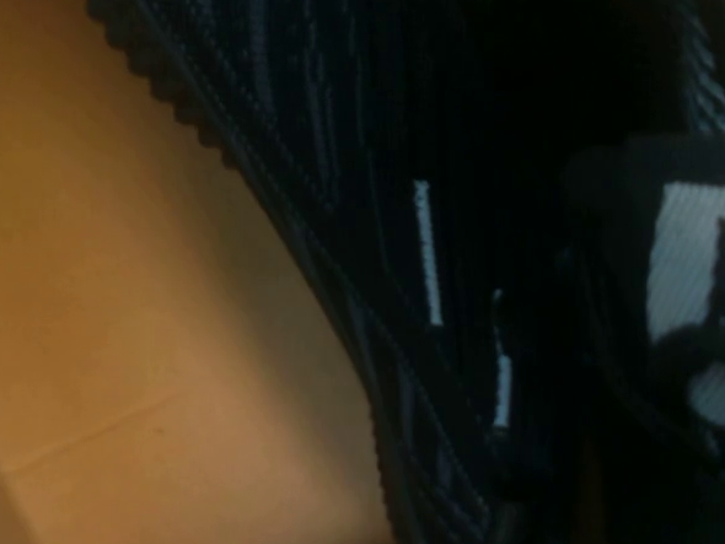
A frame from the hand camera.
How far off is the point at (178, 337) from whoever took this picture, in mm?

234 mm

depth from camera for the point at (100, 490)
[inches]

8.8 in

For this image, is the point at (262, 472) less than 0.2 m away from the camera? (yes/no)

no

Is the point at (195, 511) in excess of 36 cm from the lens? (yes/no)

no

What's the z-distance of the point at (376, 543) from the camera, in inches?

10.3 in

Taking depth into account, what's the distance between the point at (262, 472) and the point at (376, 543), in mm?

51 mm

